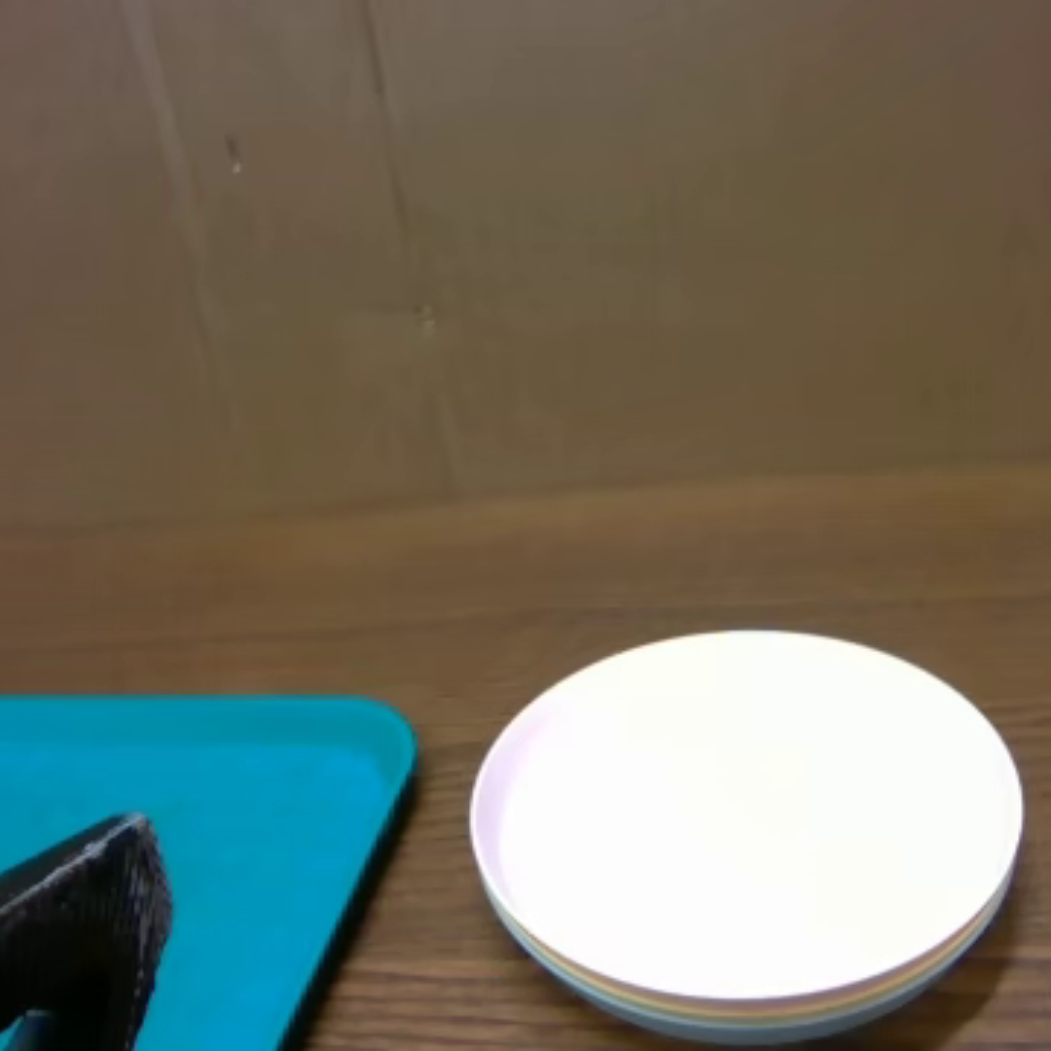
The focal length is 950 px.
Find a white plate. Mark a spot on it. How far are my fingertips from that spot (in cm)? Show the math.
Where the fingertips would meet: at (611, 869), depth ≈ 9.5 cm
White plate: at (748, 801), depth ≈ 35.0 cm
Ahead = object depth - fingertip depth = 35.0 - 9.5 = 25.5 cm
Right of the fingertips ≈ 5.0 cm
Down from the fingertips ≈ 6.9 cm
Distance = √(ahead² + right² + down²) = √(25.5² + 5.0² + 6.9²) = 26.9 cm
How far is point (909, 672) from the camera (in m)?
0.371
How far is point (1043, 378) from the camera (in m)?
0.584
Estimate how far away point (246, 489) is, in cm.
66.1
